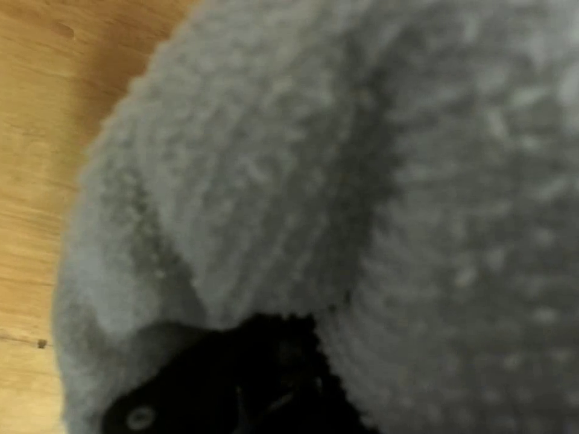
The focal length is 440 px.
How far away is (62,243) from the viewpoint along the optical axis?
214mm

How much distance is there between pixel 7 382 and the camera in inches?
9.13

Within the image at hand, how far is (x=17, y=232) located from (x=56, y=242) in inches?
0.67

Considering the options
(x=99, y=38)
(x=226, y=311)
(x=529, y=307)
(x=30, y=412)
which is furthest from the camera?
(x=30, y=412)

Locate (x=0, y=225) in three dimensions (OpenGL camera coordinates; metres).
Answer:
(-0.134, -0.004, -0.204)

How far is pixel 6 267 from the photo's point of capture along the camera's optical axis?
0.21 meters

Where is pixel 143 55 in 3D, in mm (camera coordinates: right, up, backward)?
(-64, 71, -194)

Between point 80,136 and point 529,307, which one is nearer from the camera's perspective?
point 529,307

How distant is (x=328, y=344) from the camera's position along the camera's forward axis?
91mm

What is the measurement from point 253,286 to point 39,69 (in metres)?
0.16

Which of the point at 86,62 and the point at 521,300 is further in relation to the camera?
the point at 86,62

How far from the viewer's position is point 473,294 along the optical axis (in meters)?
0.07

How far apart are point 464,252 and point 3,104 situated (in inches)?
7.77

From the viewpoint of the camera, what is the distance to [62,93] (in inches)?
7.54

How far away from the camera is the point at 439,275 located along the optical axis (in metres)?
0.07

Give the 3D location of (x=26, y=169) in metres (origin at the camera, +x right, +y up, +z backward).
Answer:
(-0.119, 0.021, -0.198)

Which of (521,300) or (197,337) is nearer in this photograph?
(521,300)

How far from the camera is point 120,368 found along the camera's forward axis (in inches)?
4.22

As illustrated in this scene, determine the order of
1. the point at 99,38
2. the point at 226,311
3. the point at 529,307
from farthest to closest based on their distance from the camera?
the point at 99,38
the point at 226,311
the point at 529,307

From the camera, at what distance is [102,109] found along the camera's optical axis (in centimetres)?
19.7

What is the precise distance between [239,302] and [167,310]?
2.0 centimetres
